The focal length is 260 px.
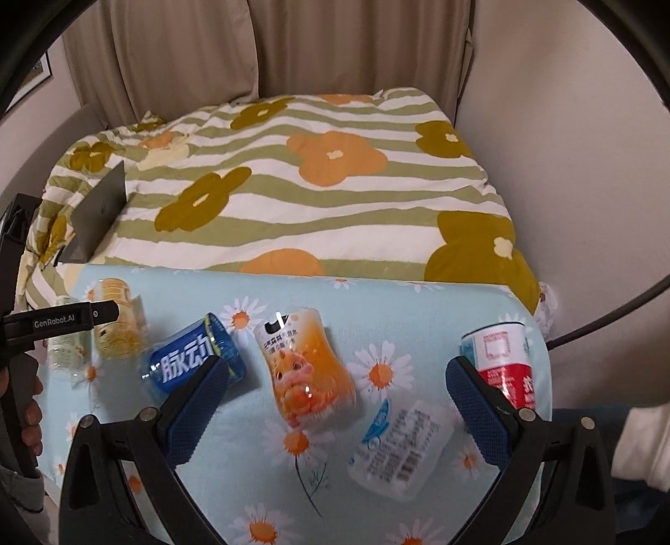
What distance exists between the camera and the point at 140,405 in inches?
7.79

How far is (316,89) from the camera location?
1.030 meters

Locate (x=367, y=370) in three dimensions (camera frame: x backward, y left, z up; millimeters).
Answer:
(-226, -29, -78)

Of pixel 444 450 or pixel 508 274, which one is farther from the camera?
pixel 508 274

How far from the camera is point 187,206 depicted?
1.987ft

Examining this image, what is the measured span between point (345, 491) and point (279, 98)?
4.222ft

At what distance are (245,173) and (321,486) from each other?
67.9 cm

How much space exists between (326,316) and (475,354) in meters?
0.145

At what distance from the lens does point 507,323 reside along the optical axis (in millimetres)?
182

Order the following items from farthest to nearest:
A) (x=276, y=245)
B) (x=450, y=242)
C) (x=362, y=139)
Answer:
(x=362, y=139) → (x=276, y=245) → (x=450, y=242)

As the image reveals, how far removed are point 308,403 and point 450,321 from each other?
169 mm

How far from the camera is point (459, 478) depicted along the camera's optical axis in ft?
0.550

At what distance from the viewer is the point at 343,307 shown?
25.8 cm

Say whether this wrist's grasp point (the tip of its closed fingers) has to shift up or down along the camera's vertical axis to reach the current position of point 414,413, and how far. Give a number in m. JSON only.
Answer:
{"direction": "down", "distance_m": 0.050}

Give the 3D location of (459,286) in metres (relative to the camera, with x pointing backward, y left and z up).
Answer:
(-0.277, -0.146, 0.000)

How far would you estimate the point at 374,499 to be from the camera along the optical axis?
0.165 meters

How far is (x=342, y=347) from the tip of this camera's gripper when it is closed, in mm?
110

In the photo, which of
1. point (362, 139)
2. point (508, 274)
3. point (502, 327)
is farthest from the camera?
point (362, 139)

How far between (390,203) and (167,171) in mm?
767

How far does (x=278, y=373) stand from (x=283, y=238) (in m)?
0.344

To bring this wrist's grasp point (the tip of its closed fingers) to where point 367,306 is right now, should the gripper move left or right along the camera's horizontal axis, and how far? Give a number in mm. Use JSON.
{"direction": "right", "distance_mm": 32}

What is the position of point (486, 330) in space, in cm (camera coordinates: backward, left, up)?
(-18.9, -12.8, -3.8)

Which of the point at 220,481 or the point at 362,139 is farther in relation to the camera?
the point at 362,139

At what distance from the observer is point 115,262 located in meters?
0.520

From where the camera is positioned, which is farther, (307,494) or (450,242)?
(450,242)

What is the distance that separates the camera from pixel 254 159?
63.4 cm

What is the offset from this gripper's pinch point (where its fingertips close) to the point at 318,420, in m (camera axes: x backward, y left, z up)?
(-0.032, 0.013, -0.056)
